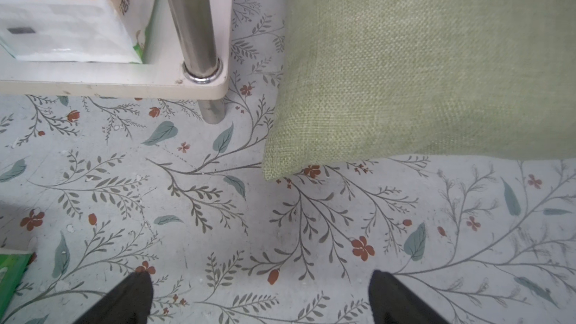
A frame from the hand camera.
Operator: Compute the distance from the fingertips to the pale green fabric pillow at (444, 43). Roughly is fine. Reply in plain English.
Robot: approx 159 millimeters
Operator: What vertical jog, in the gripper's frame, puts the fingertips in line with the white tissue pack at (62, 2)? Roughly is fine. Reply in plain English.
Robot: Move 99 millimeters up.
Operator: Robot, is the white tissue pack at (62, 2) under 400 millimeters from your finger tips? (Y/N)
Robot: Y
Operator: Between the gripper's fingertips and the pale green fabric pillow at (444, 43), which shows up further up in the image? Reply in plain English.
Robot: The pale green fabric pillow at (444, 43) is further up in the image.
